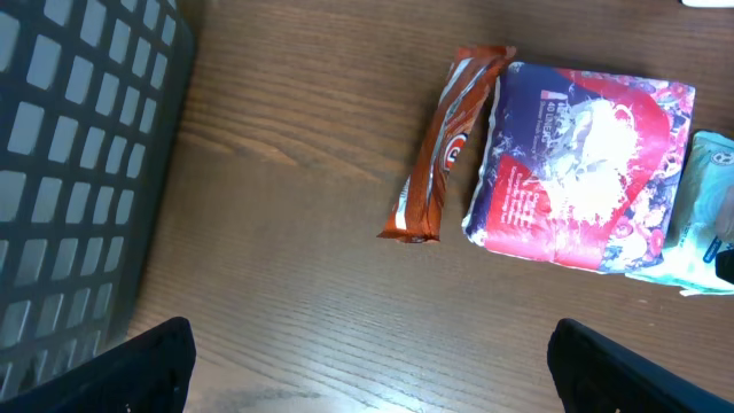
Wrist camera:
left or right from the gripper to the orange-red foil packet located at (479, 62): right
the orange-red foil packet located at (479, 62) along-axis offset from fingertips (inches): 9.3
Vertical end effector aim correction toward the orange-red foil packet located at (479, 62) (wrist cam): up
